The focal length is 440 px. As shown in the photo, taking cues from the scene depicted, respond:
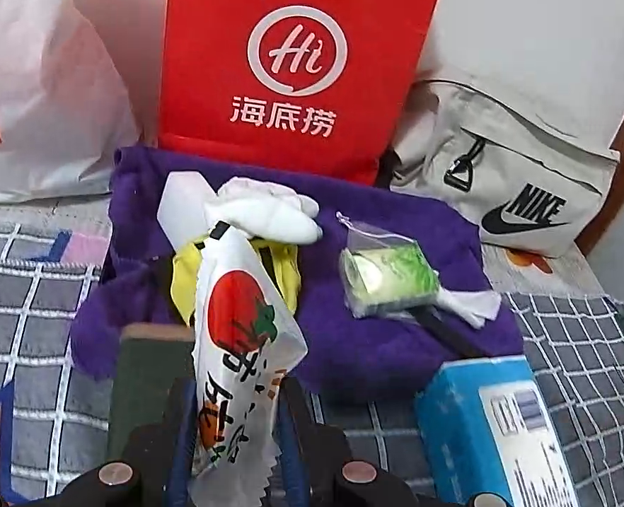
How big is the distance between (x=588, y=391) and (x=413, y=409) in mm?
237

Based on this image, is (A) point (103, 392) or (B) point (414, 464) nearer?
(A) point (103, 392)

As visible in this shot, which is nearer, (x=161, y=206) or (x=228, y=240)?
(x=228, y=240)

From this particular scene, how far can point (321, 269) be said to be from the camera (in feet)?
1.252

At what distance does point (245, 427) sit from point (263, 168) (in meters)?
0.328

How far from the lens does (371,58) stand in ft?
1.181

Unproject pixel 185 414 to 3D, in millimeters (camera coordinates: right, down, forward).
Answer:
(-29, 38, 95)

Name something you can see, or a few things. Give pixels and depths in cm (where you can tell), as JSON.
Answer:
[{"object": "purple towel", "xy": [390, 327], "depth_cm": 34.6}, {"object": "yellow pouch", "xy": [185, 278]}, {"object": "green wipes pack", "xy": [387, 281], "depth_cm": 33.9}, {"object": "grey Nike bag", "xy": [511, 172], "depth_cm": 44.8}, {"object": "red paper bag", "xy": [291, 59], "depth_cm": 35.0}, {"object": "blue box", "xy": [500, 440], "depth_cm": 24.1}]

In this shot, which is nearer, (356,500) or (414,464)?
(356,500)

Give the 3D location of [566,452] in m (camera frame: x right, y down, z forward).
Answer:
(0.237, 0.168, 0.313)

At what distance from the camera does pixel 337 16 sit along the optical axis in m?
0.328

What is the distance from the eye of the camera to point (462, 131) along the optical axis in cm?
44.3

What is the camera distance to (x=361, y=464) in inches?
3.18

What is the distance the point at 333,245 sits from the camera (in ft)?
1.336

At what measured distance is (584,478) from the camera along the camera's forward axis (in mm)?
292

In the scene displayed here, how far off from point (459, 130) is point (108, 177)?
36.0 centimetres

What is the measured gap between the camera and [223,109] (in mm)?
376

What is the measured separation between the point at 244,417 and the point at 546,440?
0.808 feet
